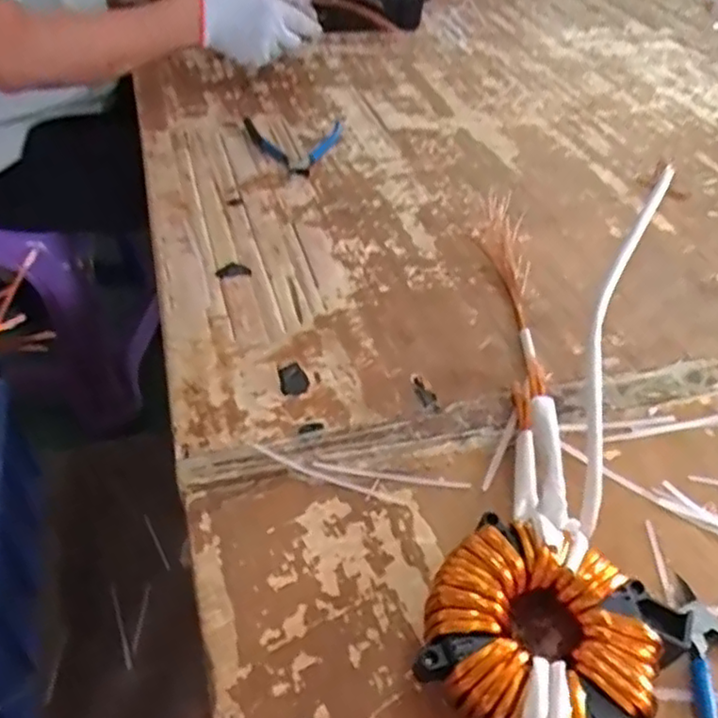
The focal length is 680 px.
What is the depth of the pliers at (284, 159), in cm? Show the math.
Opposite edges: (243, 124), (342, 129)
Real size parallel to the image plane ≈ 12.4 cm
Apparent size = √((342 − 243)² + (129 − 124)²) = 99 px
Depth = focal length × real size ÷ apparent size = 680 × 12.4 ÷ 99 = 85.2 cm
